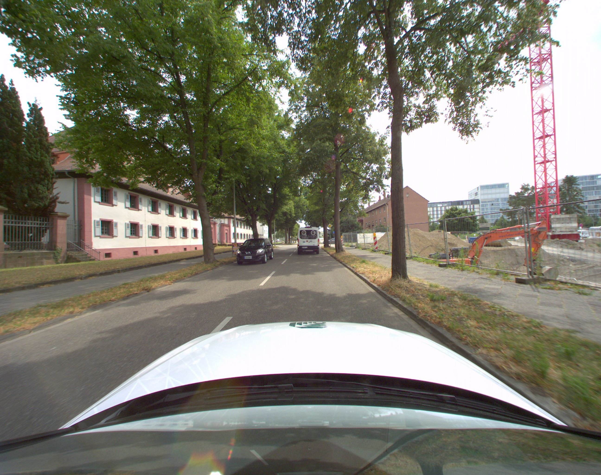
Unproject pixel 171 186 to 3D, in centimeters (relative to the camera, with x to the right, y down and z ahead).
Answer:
(-855, -316, 1447)

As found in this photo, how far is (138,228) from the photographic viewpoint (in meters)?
24.1

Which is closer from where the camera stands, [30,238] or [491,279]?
[491,279]

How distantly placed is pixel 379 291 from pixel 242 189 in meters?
21.2

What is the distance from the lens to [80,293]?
6.50 metres

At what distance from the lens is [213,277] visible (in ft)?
30.5

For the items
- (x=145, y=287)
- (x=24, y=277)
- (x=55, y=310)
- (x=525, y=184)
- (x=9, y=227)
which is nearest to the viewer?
(x=55, y=310)

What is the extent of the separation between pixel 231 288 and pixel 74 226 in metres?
19.9

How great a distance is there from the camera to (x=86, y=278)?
9231 millimetres

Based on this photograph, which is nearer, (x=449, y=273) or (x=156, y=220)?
(x=449, y=273)

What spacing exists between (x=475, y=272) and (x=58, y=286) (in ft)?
46.8

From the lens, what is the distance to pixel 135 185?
48.8 ft

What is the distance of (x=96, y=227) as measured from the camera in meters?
19.4

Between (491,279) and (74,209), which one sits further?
(74,209)

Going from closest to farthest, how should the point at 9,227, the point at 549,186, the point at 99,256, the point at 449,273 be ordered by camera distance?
the point at 449,273, the point at 9,227, the point at 99,256, the point at 549,186

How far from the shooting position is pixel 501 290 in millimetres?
5136

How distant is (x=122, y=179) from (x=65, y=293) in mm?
6207

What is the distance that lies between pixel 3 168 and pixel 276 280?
20.2m

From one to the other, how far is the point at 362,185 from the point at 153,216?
2414 centimetres

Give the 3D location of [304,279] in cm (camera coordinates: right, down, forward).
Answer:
(-1, 156, 831)

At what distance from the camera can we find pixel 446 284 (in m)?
6.07

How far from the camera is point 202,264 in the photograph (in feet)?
41.0

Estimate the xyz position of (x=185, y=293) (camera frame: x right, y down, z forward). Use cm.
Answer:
(-355, 167, 669)
